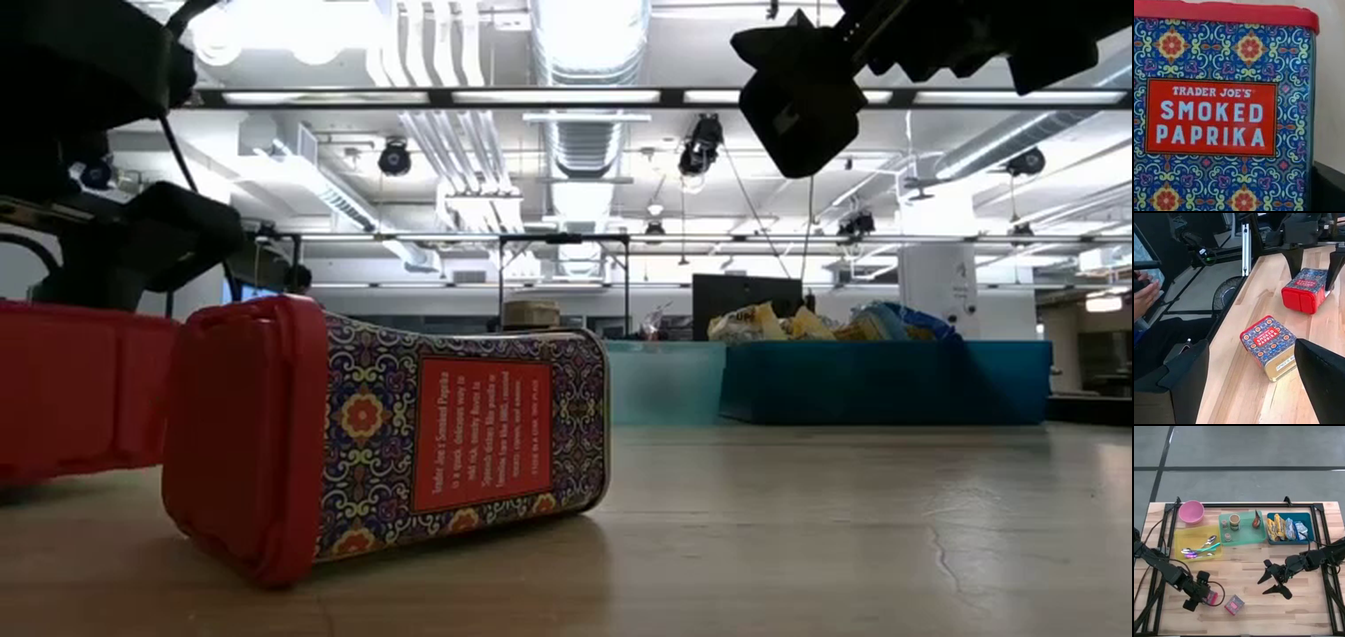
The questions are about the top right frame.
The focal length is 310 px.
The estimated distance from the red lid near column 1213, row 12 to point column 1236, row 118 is 1 in.
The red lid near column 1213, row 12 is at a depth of 3 in.
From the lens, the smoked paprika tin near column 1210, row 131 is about 3 in away.
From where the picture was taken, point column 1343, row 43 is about 6 in away.
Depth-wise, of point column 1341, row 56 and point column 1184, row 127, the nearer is point column 1184, row 127.
